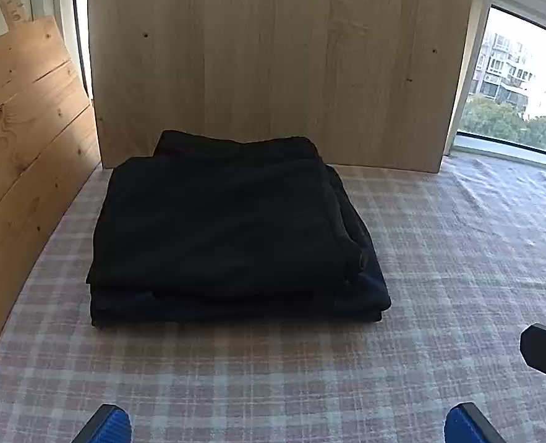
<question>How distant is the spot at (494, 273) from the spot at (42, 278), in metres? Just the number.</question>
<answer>0.574</answer>
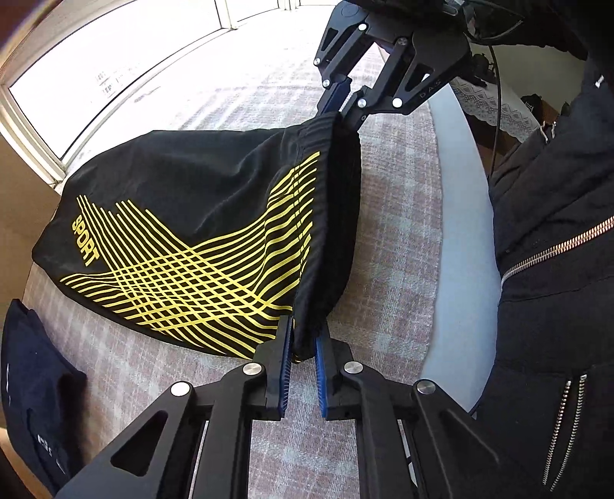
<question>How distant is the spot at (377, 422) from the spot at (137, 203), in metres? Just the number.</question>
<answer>0.282</answer>
